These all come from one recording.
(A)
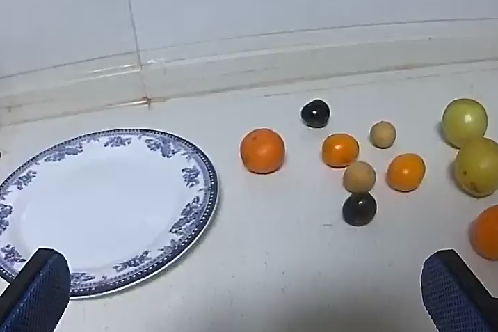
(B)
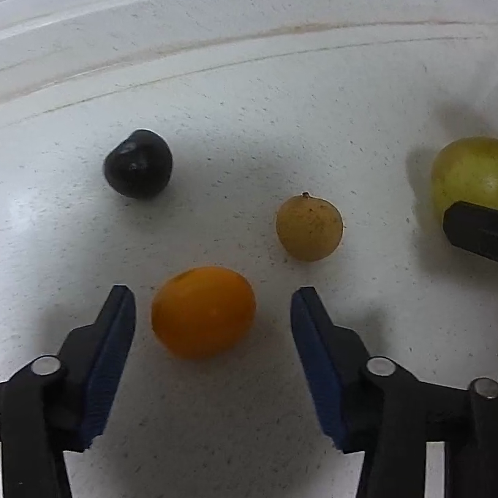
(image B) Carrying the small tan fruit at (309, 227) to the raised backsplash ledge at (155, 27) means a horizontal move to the left in the frame.
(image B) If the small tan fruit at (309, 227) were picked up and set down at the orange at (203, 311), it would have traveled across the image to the left.
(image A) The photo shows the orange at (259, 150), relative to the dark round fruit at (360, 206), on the left.
